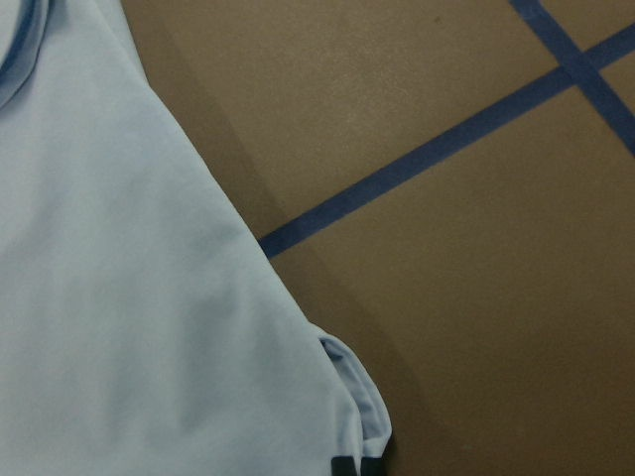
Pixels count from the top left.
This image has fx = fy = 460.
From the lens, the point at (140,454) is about 7 in away.
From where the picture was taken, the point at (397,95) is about 8 in away.
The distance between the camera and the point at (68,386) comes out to 8 in.
